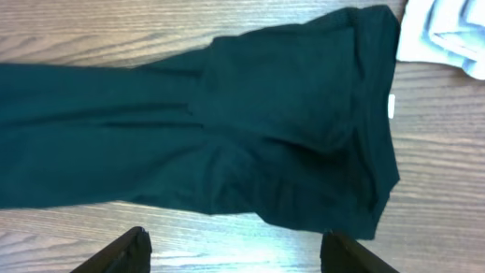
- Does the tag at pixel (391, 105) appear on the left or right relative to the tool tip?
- right
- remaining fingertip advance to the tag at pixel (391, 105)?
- 25.2 cm
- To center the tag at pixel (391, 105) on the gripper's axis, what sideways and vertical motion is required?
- 17.5 cm right / 4.1 cm down
